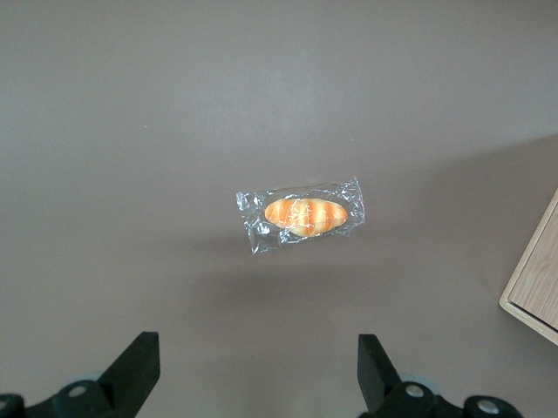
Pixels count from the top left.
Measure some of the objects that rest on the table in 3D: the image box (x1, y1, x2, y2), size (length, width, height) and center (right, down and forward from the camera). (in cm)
- plastic wrapped bread: [236, 178, 364, 253], [19.8, 9.7, 2.8], [3.9, 0.9, 54.1] cm

